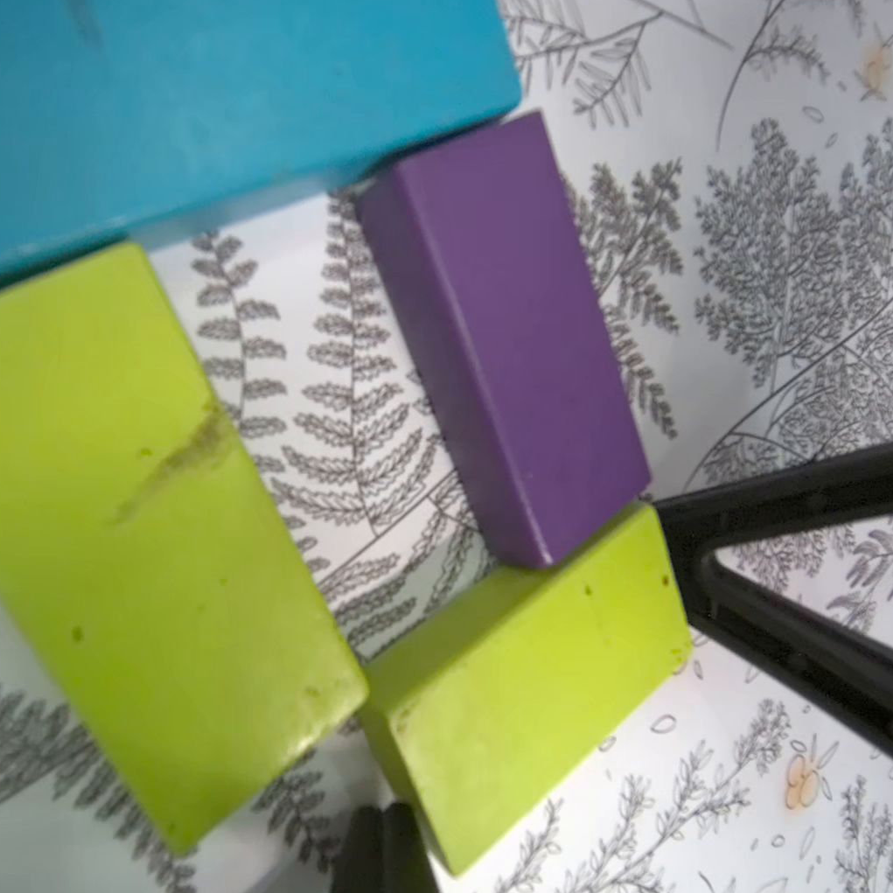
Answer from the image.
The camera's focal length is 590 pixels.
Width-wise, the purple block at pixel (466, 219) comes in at 3.1 cm.
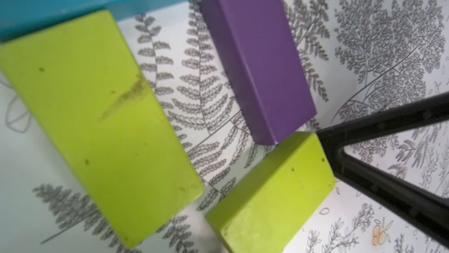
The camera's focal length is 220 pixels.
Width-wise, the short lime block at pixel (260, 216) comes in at 3.1 cm.
